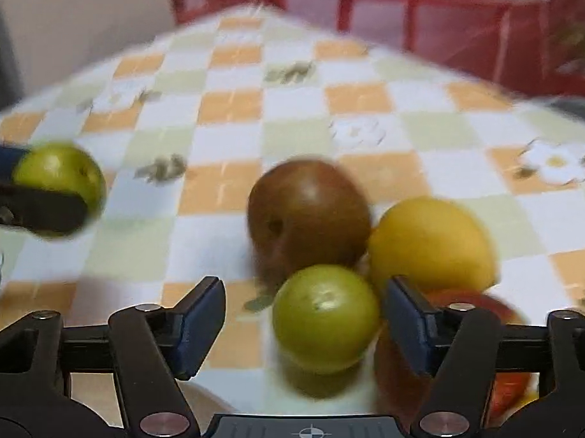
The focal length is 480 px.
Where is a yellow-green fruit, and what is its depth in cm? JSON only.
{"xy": [326, 318], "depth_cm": 18.8}
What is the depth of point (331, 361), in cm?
18.7
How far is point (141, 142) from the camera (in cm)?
37.1
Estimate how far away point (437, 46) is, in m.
0.877
